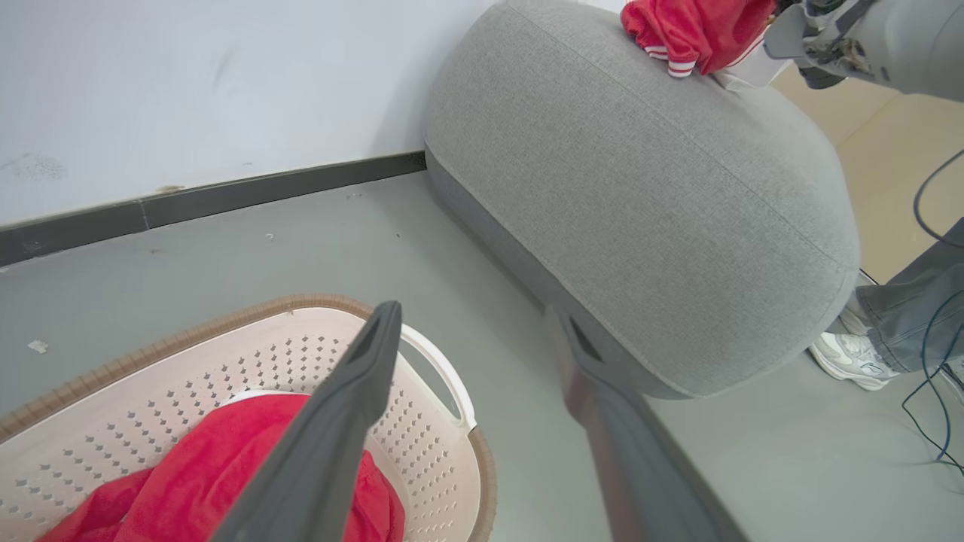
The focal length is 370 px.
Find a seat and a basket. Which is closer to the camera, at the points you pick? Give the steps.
Seat: at (640, 187), depth ~ 38.7 cm
Basket: at (151, 351), depth ~ 21.9 cm
Compare the depths: 21.9 < 38.7
Closer: basket
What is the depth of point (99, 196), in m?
0.371
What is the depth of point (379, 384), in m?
0.081
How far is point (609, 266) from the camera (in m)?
0.437
